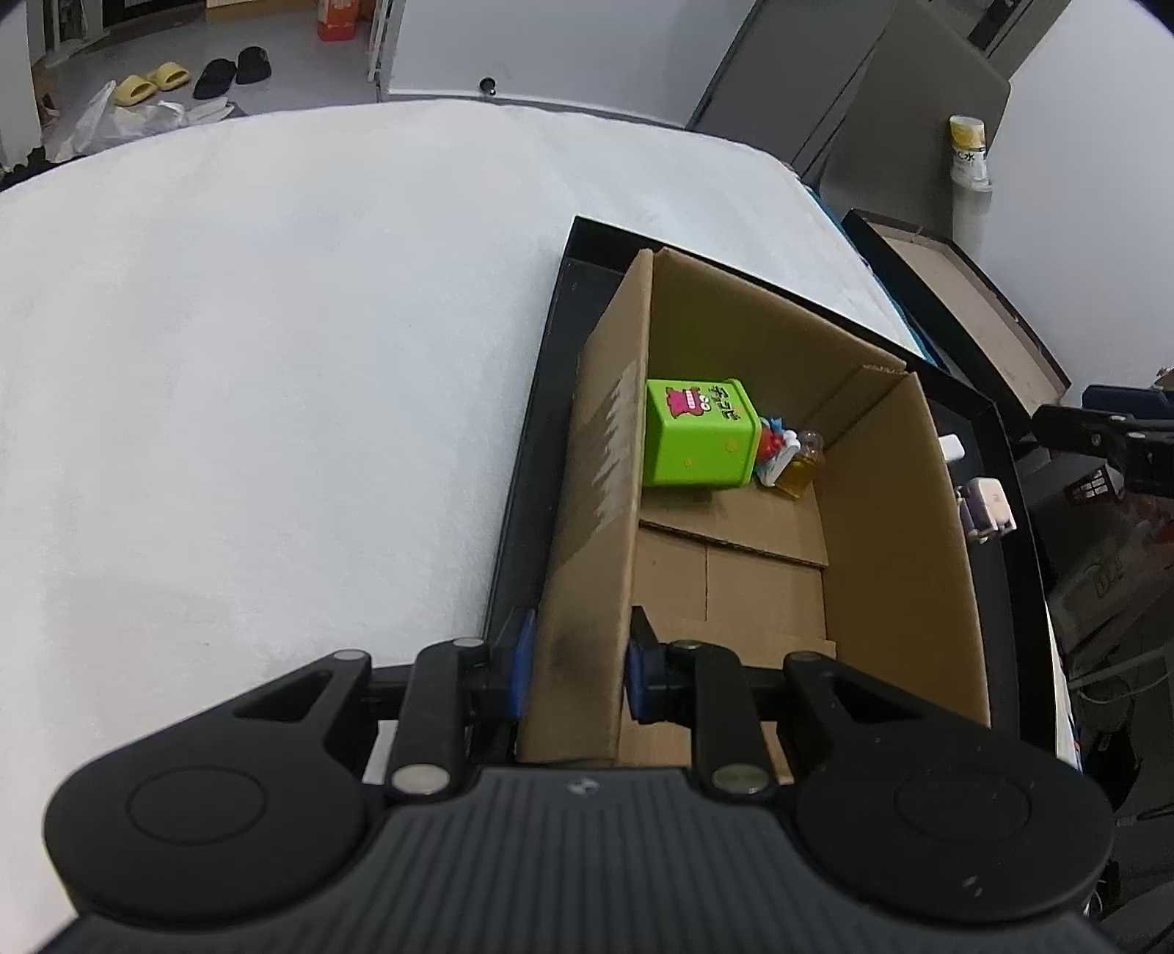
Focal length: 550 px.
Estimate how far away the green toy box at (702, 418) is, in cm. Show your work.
Actual size ≈ 4.7 cm
Opposite edges: (701, 485), (703, 381)
Size in pixels = √((703 - 701)² + (485 - 381)²) = 104 px
Depth = focal length × actual size / size in pixels = 550 × 4.7 / 104 = 24.9 cm
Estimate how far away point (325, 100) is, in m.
1.112
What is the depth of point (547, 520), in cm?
24.9
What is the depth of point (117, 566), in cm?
17.5
